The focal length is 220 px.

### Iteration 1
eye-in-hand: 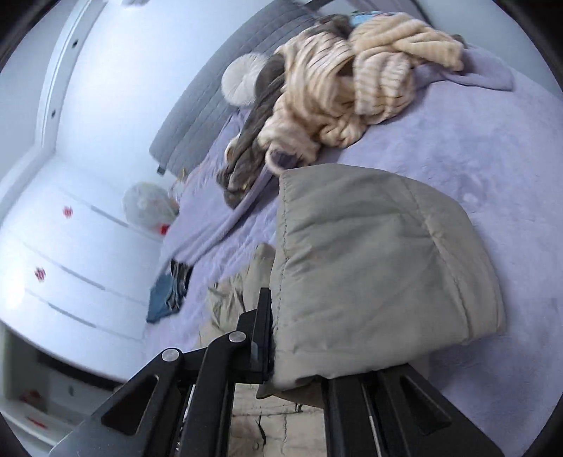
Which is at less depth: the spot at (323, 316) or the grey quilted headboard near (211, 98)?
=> Of the spot at (323, 316) and the grey quilted headboard near (211, 98), the camera is closer to the spot at (323, 316).
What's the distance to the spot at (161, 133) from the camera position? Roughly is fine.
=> The spot at (161, 133) is at a depth of 1.40 meters.
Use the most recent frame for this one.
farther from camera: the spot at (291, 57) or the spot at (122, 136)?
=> Of the spot at (291, 57) and the spot at (122, 136), the more distant from the viewpoint is the spot at (122, 136).
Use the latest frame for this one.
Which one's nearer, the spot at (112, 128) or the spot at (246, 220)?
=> Of the two, the spot at (112, 128) and the spot at (246, 220), the one nearest the camera is the spot at (246, 220).

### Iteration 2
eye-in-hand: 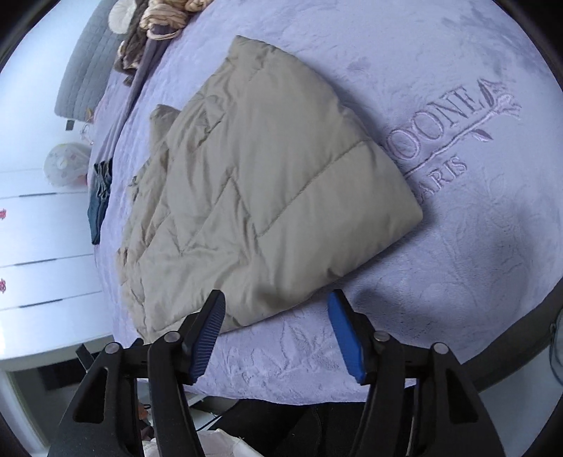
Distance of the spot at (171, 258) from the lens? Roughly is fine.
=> Relative to the camera, the spot at (171, 258) sits at a depth of 0.23 meters.
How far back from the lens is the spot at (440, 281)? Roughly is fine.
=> The spot at (440, 281) sits 0.12 meters from the camera.
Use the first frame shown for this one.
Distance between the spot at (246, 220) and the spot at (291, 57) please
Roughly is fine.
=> The spot at (246, 220) and the spot at (291, 57) are 0.46 meters apart.
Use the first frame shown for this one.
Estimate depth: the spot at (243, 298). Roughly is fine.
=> The spot at (243, 298) lies at roughly 0.39 meters from the camera.
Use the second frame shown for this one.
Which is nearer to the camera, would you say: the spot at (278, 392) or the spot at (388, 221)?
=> Depth-wise, of the spot at (278, 392) and the spot at (388, 221), the nearer is the spot at (388, 221).
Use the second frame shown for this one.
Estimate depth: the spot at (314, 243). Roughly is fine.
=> The distance from the camera to the spot at (314, 243) is 0.13 meters.
